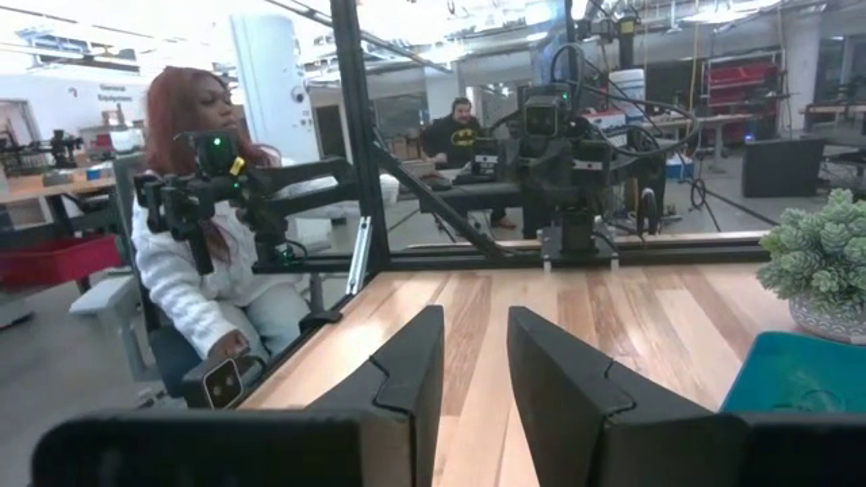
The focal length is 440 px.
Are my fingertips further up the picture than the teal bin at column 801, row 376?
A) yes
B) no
A
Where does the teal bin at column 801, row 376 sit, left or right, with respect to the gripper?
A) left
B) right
B
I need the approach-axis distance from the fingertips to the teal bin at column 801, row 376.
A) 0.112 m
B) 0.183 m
B
